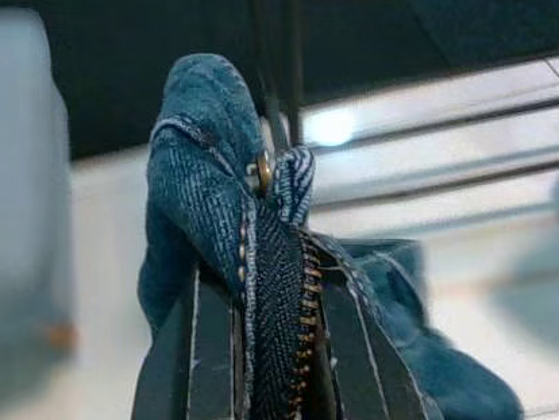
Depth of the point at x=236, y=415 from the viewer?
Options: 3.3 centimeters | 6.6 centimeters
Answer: 6.6 centimeters
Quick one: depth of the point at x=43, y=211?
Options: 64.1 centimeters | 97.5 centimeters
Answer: 64.1 centimeters
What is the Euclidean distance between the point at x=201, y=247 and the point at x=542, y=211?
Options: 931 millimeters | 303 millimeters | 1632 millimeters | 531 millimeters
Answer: 931 millimeters
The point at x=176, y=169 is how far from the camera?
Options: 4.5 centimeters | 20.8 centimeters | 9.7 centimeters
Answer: 9.7 centimeters
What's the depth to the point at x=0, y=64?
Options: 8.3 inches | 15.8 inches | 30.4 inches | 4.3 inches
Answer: 30.4 inches
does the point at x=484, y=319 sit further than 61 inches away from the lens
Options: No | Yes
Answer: No
